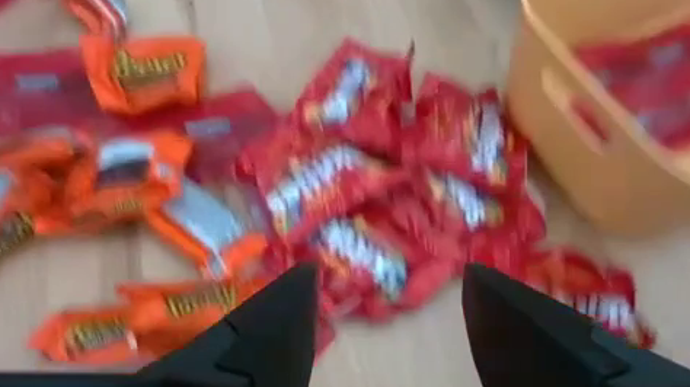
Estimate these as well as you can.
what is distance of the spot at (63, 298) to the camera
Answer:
Looks like 23.1 centimeters.
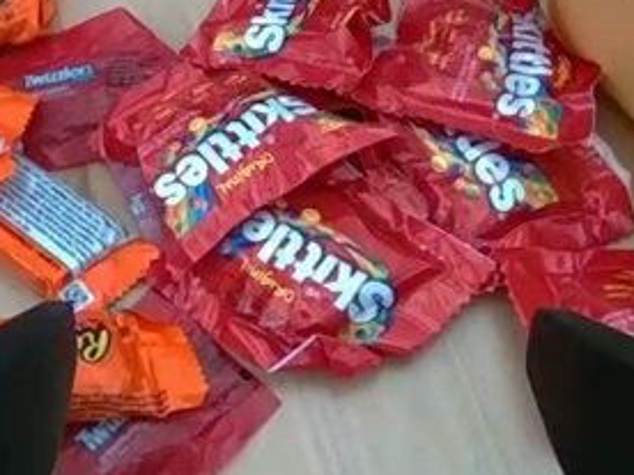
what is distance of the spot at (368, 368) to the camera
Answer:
Looks like 21.8 centimeters.
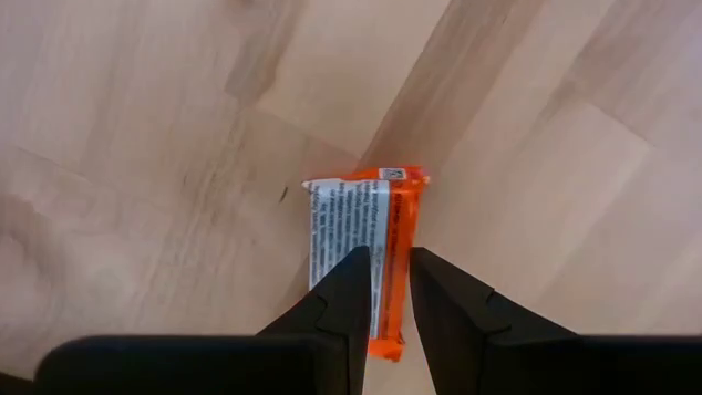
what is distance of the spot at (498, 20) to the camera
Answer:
Looks like 11.1 centimeters.
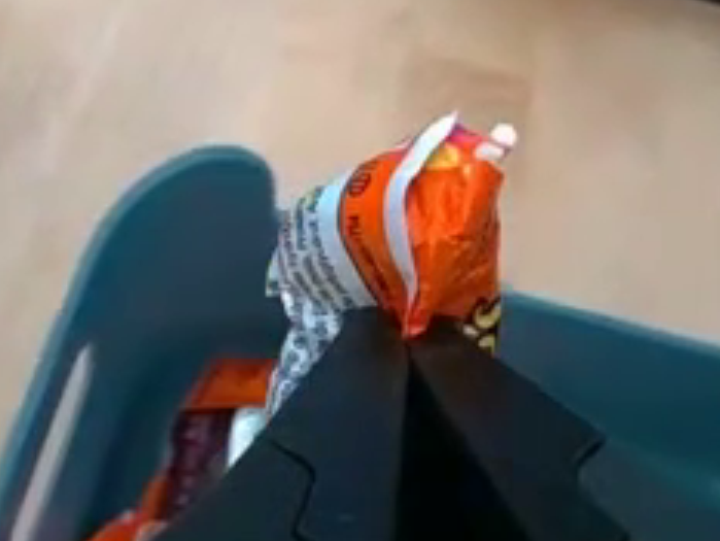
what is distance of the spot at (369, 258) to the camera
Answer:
Looks like 10.8 centimeters.
